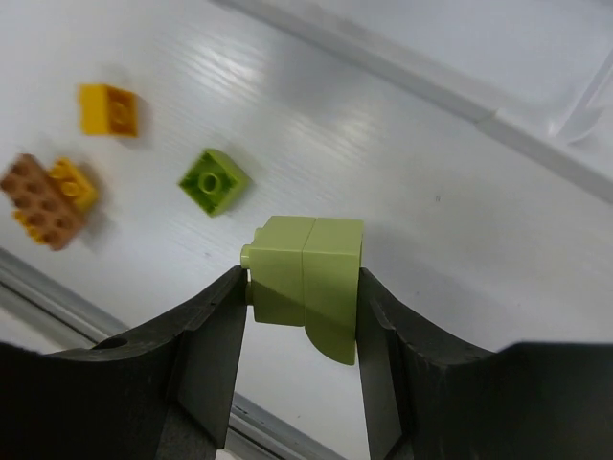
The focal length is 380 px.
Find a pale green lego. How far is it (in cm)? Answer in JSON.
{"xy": [273, 258], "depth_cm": 13.2}
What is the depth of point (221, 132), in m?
0.25
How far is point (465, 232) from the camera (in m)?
0.23
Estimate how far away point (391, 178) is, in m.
0.24
